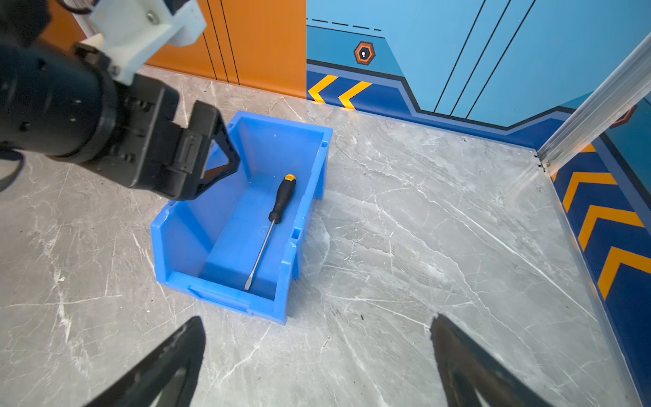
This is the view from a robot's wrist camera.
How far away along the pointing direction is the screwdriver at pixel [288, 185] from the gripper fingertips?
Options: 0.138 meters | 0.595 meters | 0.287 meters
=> 0.287 meters
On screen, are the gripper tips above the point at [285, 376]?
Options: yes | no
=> yes
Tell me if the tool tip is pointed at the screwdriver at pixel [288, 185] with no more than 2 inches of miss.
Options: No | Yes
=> No
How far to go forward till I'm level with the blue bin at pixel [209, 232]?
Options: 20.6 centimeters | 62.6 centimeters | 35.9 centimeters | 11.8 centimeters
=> 20.6 centimeters
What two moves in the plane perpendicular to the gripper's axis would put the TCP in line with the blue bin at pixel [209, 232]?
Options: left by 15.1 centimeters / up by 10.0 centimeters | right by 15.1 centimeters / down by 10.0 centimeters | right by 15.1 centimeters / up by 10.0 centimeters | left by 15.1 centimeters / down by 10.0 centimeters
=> left by 15.1 centimeters / down by 10.0 centimeters
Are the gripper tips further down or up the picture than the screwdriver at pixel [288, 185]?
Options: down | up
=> down
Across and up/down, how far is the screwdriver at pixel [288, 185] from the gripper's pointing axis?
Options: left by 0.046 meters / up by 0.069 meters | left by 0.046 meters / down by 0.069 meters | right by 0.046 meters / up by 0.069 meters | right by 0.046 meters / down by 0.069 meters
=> left by 0.046 meters / down by 0.069 meters
